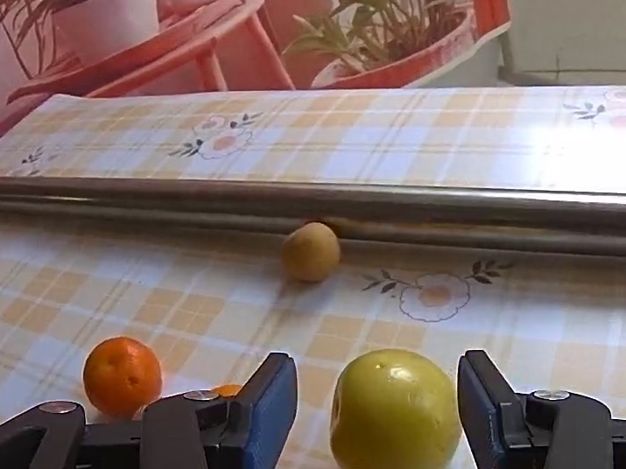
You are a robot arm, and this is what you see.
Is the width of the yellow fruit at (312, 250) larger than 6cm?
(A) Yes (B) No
B
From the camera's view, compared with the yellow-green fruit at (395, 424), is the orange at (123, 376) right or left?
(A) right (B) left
B
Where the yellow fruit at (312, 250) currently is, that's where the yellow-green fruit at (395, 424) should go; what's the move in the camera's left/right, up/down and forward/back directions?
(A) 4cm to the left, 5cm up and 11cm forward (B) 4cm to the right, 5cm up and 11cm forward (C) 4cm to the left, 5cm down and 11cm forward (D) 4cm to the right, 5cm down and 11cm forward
A
